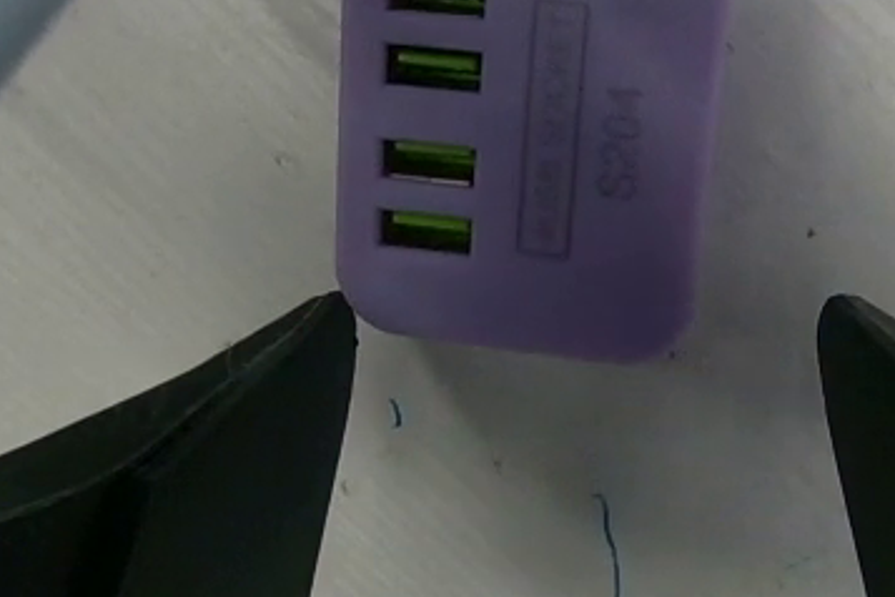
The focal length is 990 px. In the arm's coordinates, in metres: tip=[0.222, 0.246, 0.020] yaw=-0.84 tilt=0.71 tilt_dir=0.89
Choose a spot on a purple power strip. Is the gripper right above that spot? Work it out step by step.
Purple power strip: at (587, 124)
Spot straight below the gripper: (585, 320)
Gap right in the picture ≈ 0.004 m
Gap up in the picture ≈ 0.031 m
Picture right, in the arm's axes = (cos(yaw), sin(yaw)) = (cos(-0.84), sin(-0.84)) = (0.667, -0.745)
Picture up, in the arm's axes = (-sin(yaw), cos(yaw)) = (0.745, 0.667)
Move = gap right · picture right + gap up · picture up = 0.004 · (0.667, -0.745) + 0.031 · (0.745, 0.667) = (0.026, 0.018) m
Goal = tip + move = (0.222, 0.246) + (0.026, 0.018) = (0.248, 0.264) m
Distance to move = √(0.026² + 0.018²) = 0.032 m
Lined up (within 0.02 m)? 0.032 ≥ 0.02, so no
